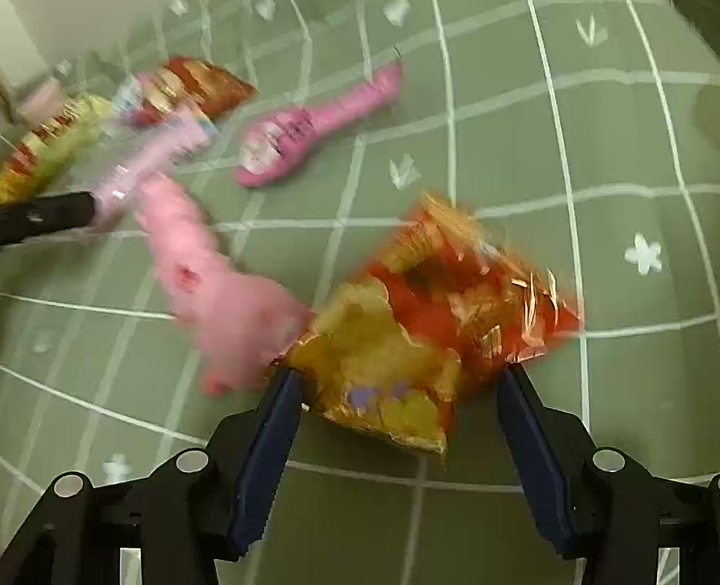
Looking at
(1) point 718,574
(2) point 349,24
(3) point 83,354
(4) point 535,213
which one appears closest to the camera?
(1) point 718,574

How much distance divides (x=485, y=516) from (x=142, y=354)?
5.97 inches

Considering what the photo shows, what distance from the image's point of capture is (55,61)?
36.2cm

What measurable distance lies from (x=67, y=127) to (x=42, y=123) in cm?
4.0

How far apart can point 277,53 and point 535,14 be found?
172 millimetres

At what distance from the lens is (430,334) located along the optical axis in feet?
0.367

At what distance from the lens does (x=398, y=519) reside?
0.115m

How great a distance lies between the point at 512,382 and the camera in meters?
0.102

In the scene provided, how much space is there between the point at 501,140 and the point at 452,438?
0.372 feet

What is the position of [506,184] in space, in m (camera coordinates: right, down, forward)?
(0.055, -0.041, 0.156)

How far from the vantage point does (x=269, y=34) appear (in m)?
0.256

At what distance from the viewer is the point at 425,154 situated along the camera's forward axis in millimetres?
182

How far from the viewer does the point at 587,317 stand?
5.01 inches

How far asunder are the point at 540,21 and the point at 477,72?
38mm

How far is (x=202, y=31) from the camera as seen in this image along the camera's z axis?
286 millimetres

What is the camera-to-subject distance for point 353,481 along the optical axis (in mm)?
125

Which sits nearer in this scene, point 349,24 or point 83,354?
point 83,354

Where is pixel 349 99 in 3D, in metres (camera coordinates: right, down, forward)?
(-0.006, -0.087, 0.187)

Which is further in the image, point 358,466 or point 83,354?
point 83,354

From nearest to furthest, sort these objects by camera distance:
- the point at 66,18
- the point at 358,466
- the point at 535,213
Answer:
the point at 358,466
the point at 535,213
the point at 66,18

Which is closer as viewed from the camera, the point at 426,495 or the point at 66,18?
the point at 426,495

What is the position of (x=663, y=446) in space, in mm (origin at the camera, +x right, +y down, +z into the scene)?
(85, 46, 99)

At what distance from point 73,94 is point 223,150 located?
28.2 cm
